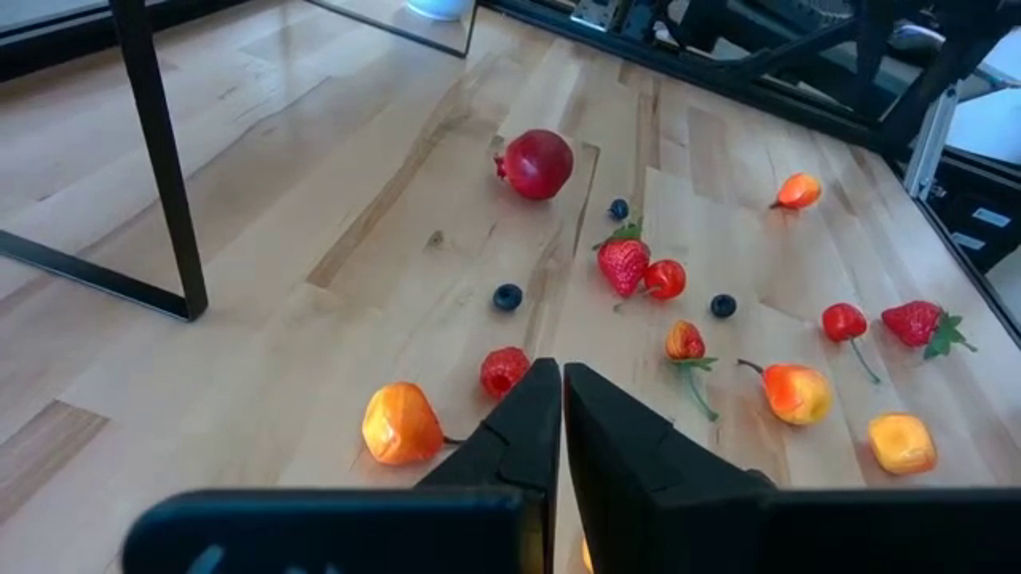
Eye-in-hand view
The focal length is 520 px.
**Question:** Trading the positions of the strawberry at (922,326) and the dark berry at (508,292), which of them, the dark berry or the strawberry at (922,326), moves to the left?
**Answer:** the strawberry

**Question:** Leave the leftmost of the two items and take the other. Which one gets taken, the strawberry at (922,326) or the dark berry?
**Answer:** the strawberry

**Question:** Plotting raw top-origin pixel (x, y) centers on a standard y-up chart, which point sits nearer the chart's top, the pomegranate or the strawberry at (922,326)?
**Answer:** the strawberry

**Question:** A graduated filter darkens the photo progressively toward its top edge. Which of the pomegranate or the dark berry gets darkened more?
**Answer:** the pomegranate

